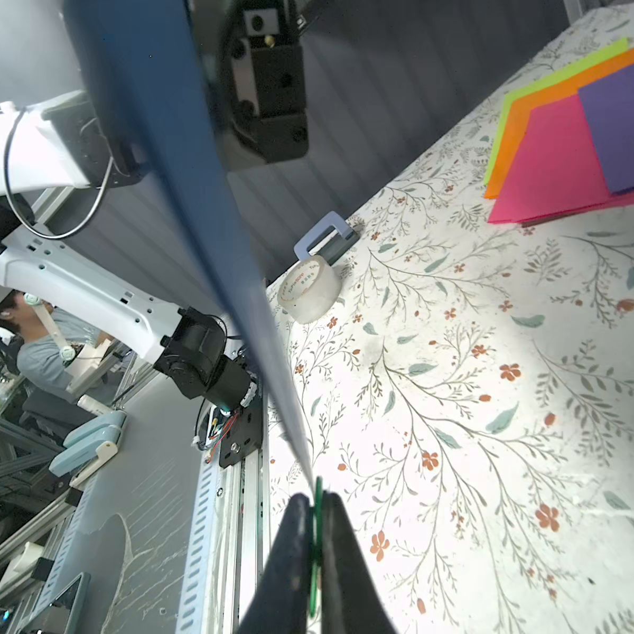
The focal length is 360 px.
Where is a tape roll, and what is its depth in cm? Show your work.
Position in the image: (311, 285)
Edge pixels: (287, 311), (331, 267)
Size in pixels = √((331 - 287)² + (311 - 267)²) = 62 px
Actual size ≈ 9.0 cm
Depth = focal length · actual size / size in pixels = 360 · 9.0 / 62 = 52.3 cm
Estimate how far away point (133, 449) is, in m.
0.69
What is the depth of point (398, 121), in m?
0.67
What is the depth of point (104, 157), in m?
0.28
